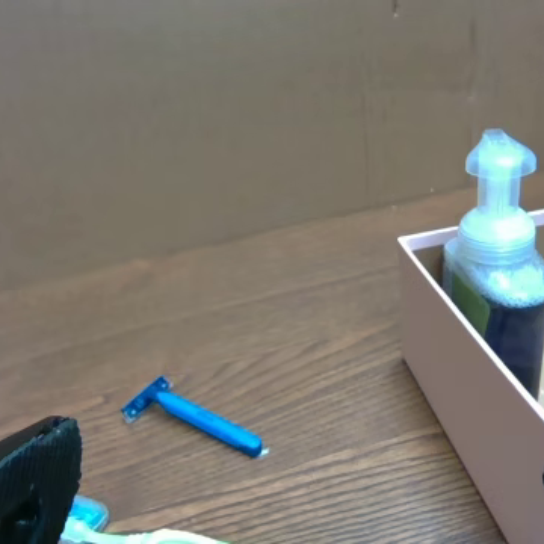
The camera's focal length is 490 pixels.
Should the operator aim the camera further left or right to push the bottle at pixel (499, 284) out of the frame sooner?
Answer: left
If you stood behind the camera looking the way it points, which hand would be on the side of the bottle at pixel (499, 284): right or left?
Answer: right
